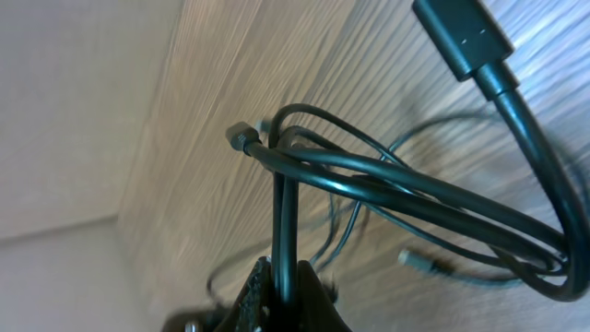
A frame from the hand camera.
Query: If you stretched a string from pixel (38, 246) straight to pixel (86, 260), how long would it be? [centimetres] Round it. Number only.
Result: 12
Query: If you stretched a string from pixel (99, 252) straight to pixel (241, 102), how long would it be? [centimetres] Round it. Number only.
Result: 80
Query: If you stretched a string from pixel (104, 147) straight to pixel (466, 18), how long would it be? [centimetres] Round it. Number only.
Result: 71
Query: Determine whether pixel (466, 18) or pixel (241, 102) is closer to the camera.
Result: pixel (466, 18)
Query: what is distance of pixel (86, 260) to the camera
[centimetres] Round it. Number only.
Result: 86
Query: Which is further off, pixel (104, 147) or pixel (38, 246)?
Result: pixel (38, 246)
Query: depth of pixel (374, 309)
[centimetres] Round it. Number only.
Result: 29
